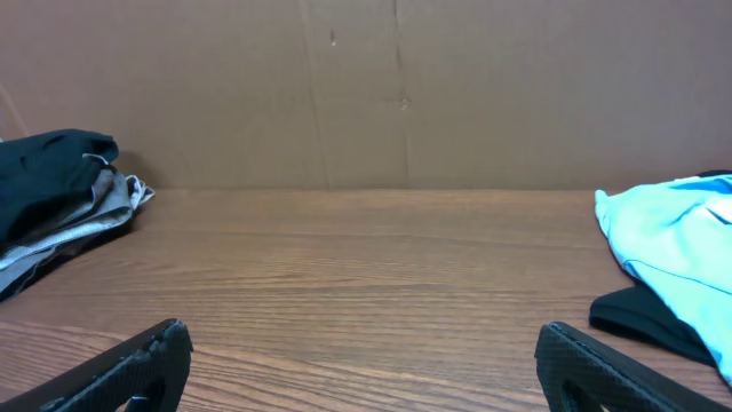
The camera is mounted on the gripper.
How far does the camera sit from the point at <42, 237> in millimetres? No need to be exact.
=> 505 mm
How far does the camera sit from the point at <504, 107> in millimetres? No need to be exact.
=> 558 mm
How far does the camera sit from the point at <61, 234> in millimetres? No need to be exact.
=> 518 mm
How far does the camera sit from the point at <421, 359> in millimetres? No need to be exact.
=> 315 mm
